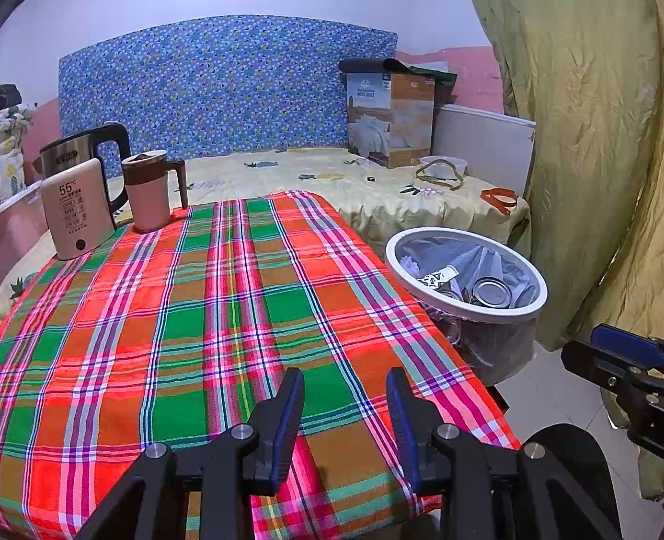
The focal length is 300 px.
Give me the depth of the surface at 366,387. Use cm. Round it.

21 centimeters or so.

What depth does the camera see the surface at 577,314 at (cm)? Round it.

Close to 84 centimeters.

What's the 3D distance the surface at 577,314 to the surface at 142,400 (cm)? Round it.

The distance is about 128 centimeters.

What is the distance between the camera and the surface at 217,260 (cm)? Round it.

Somewhere near 37 centimeters.

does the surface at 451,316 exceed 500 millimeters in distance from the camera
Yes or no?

No.

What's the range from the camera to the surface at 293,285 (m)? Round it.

It's roughly 0.32 meters from the lens.

